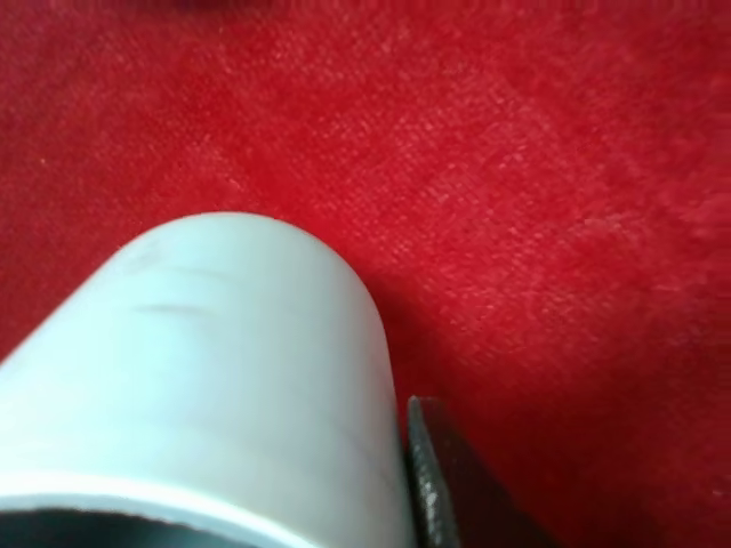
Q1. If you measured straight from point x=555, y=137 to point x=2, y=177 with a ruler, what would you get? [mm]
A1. About 186 millimeters

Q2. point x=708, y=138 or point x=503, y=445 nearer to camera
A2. Point x=708, y=138

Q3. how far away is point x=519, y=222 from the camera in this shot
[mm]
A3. About 232 millimeters

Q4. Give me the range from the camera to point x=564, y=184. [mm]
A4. About 227 millimeters

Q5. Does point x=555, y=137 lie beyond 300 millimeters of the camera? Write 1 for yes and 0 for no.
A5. 0

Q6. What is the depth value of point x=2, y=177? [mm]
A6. About 241 millimeters

